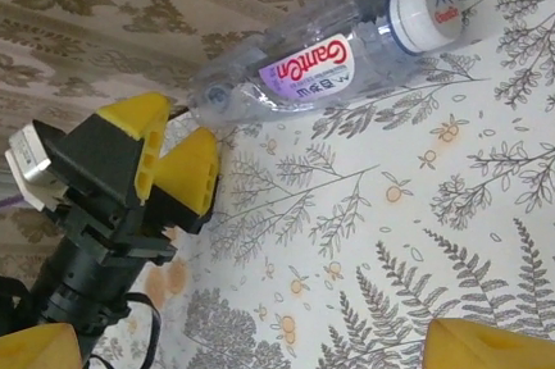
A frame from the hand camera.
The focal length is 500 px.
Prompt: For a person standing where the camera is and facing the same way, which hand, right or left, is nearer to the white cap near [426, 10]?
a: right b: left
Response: a: right

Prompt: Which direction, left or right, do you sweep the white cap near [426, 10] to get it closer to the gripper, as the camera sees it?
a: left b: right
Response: a: left

